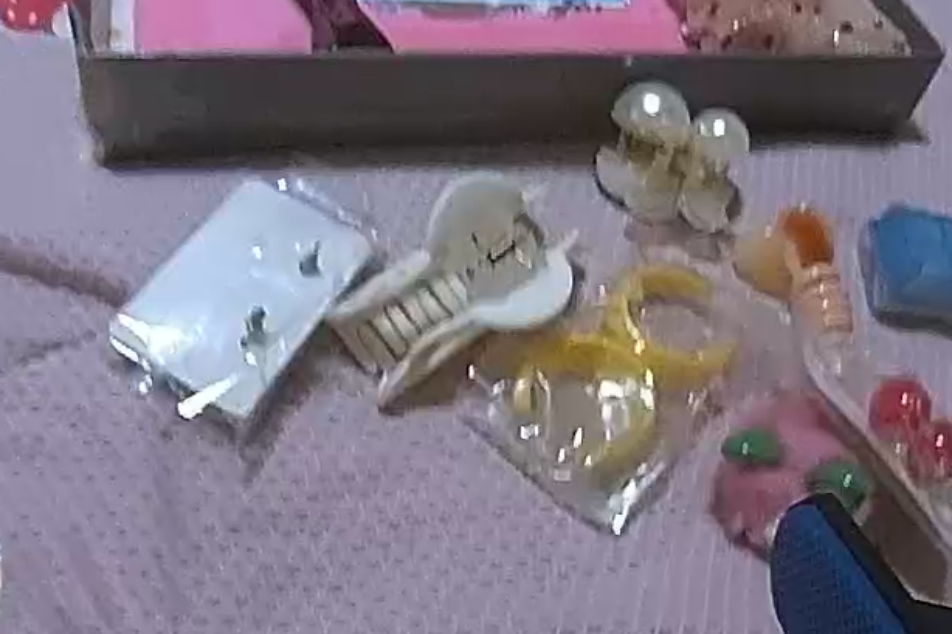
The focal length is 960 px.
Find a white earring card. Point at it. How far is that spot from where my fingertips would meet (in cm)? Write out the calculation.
Where the fingertips would meet: at (376, 499), depth ≈ 13.1 cm
White earring card: at (234, 317), depth ≈ 22.7 cm
Forward = object depth - fingertip depth = 22.7 - 13.1 = 9.6 cm
Right of the fingertips ≈ -3.4 cm
Down from the fingertips ≈ -1.9 cm
Straight-line distance = sqrt(forward^2 + right^2 + down^2) = sqrt(9.6^2 + (-3.4)^2 + (-1.9)^2) = 10.4 cm
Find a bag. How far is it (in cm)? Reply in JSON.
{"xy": [607, 386], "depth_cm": 23.4}
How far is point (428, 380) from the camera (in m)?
0.237
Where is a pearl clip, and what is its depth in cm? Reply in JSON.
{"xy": [676, 157], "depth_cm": 27.3}
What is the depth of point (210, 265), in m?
0.236
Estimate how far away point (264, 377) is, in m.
0.221
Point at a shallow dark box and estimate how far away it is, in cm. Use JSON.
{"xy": [506, 123], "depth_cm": 29.0}
